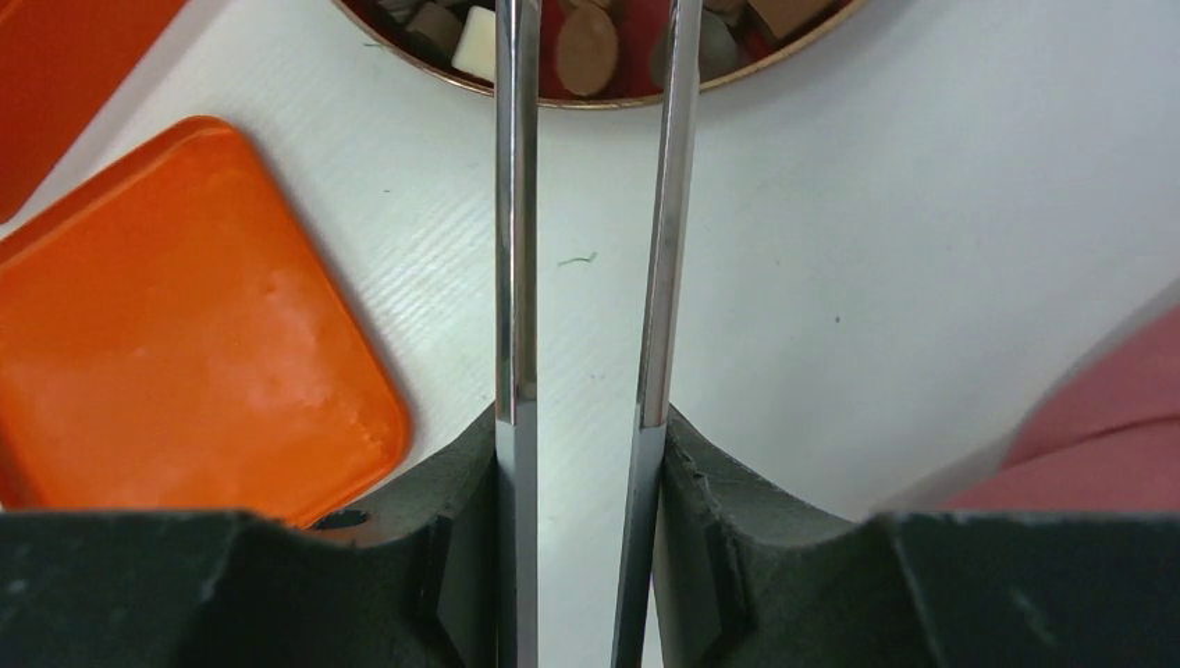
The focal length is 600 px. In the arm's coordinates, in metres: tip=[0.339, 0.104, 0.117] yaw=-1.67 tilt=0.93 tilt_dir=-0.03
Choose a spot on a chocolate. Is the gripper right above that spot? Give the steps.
Chocolate: pixel (587, 38)
Spot straight below the gripper: (604, 386)
Gap right in the picture ≈ -0.006 m
Gap up in the picture ≈ 0.139 m
Picture right, in the arm's axes = (cos(yaw), sin(yaw)) = (cos(-1.67), sin(-1.67)) = (-0.099, -0.995)
Picture up, in the arm's axes = (-sin(yaw), cos(yaw)) = (0.995, -0.099)
Move = gap right * picture right + gap up * picture up = -0.006 * (-0.099, -0.995) + 0.139 * (0.995, -0.099) = (0.139, -0.008) m
Target = tip + move = (0.339, 0.104) + (0.139, -0.008) = (0.478, 0.096) m
Length of the move = sqrt(0.139^2 + (-0.008)^2) = 0.139 m
Lined up (within 0.02 m)? 0.139 >= 0.02, so no
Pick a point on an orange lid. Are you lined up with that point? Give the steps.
Orange lid: pixel (198, 395)
Spot straight below the gripper: (604, 386)
Gap right in the picture ≈ -0.187 m
Gap up in the picture ≈ -0.007 m
Picture right, in the arm's axes = (cos(yaw), sin(yaw)) = (cos(-1.67), sin(-1.67)) = (-0.099, -0.995)
Picture up, in the arm's axes = (-sin(yaw), cos(yaw)) = (0.995, -0.099)
Move = gap right * picture right + gap up * picture up = -0.187 * (-0.099, -0.995) + (-0.007) * (0.995, -0.099) = (0.012, 0.187) m
Target = tip + move = (0.339, 0.104) + (0.012, 0.187) = (0.351, 0.291) m
Length of the move = sqrt(0.012^2 + 0.187^2) = 0.187 m
Lined up (within 0.02 m)? 0.187 >= 0.02, so no
